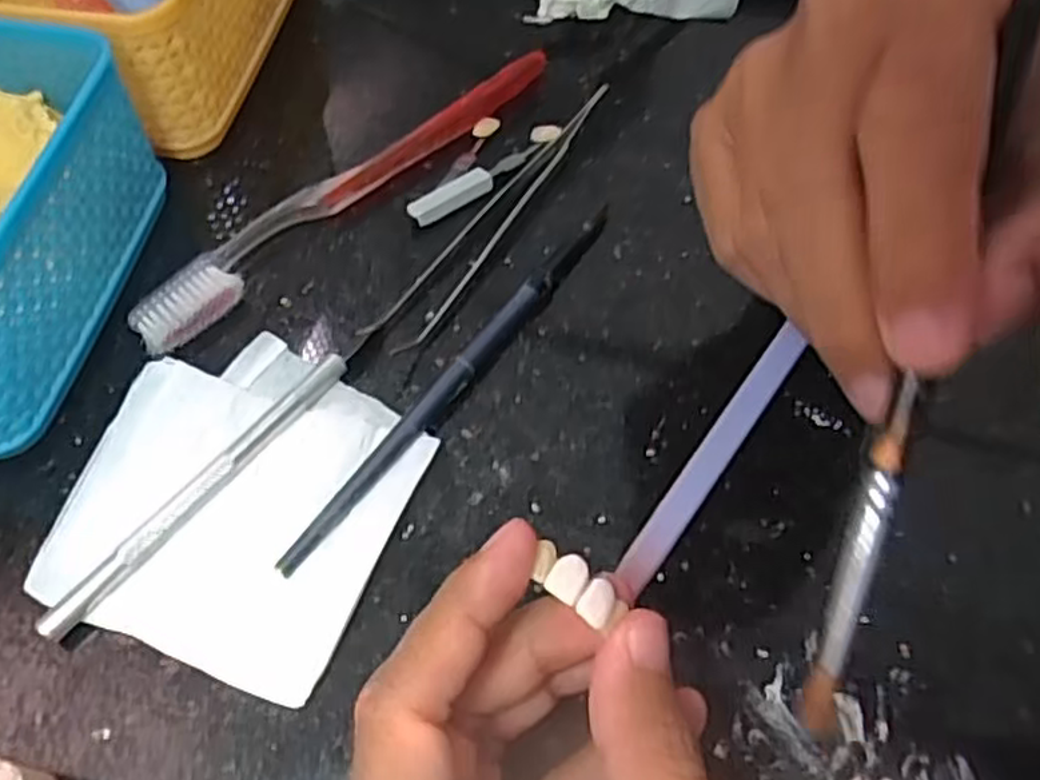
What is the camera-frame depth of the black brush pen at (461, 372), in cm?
27.0
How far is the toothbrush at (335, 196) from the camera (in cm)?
31.3
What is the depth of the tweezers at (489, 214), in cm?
30.5
